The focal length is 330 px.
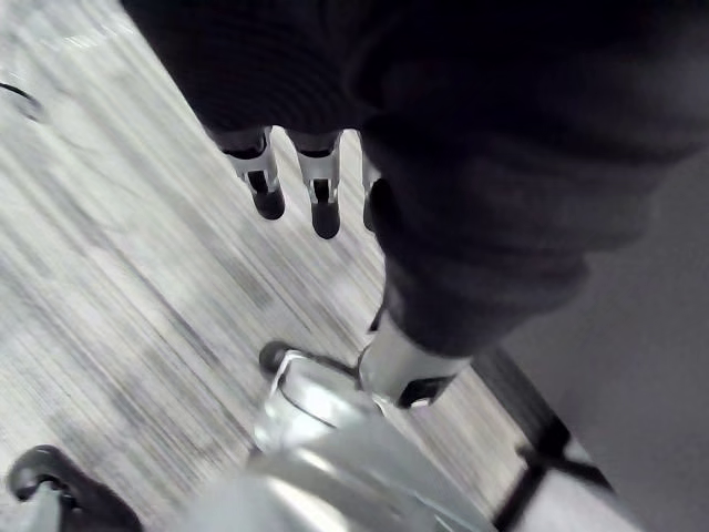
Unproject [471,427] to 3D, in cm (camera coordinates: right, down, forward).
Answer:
(22.6, 31.5, 70.3)

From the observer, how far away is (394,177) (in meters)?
0.065

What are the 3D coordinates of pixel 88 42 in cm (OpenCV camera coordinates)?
(-46.5, -39.5, 55.8)

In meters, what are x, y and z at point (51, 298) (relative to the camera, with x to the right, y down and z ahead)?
(-0.470, 0.033, 0.503)

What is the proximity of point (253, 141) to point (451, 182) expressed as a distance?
0.082 meters

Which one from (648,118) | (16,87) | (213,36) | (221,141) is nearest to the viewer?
(648,118)

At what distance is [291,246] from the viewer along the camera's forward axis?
0.627 meters

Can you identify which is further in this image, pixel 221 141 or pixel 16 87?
pixel 16 87

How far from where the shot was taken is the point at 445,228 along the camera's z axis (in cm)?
6.4

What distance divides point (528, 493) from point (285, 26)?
0.779m

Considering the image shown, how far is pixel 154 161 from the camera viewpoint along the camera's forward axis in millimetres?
571

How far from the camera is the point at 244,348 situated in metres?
0.577

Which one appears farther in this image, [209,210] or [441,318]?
[209,210]

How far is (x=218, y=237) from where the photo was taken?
0.587 m

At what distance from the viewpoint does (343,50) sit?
5.7cm

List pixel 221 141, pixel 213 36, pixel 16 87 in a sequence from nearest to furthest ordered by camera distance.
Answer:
1. pixel 213 36
2. pixel 221 141
3. pixel 16 87

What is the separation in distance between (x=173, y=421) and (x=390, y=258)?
59.5 centimetres

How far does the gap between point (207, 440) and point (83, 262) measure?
342 mm

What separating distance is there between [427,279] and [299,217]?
592mm

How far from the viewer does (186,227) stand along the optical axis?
57.4cm

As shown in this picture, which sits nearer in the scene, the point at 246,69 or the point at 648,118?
the point at 648,118

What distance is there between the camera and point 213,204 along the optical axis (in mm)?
592

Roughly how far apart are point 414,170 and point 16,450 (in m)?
0.696
